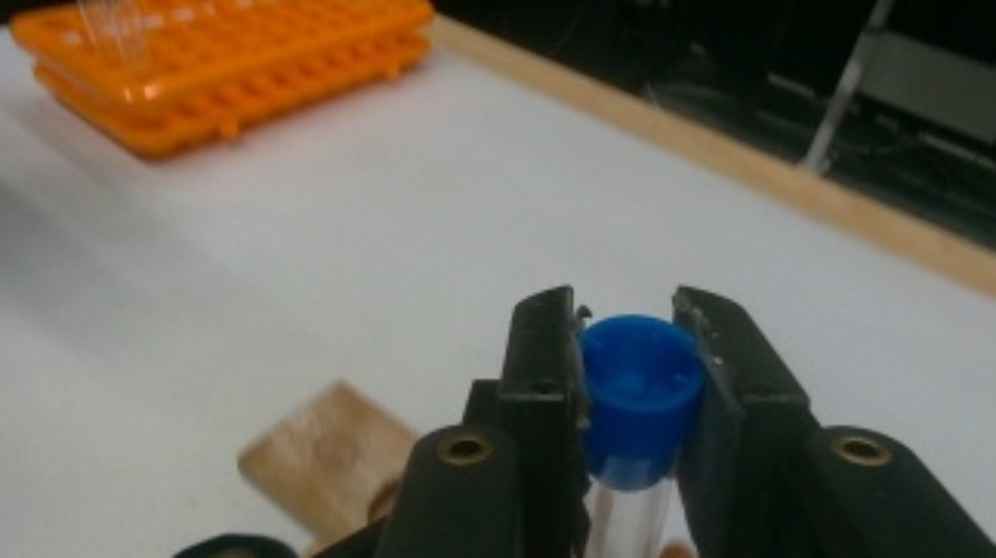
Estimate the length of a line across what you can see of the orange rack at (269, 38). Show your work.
Real size ~ 23.8 cm
Edge pixels: (53, 92), (423, 23)
Size in the image = sqrt((423 - 53)**2 + (92 - 23)**2) = 376 px
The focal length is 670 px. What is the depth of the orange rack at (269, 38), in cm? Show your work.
Distance from the camera = focal length * real size / size in the image = 670 * 23.8 / 376 = 42.4 cm
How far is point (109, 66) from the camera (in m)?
0.372
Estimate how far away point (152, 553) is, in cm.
23.1
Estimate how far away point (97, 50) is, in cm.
37.5
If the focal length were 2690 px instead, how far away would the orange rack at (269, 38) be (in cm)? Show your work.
Distance from the camera = focal length * real size / size in the image = 2690 * 23.8 / 376 = 170.3 cm
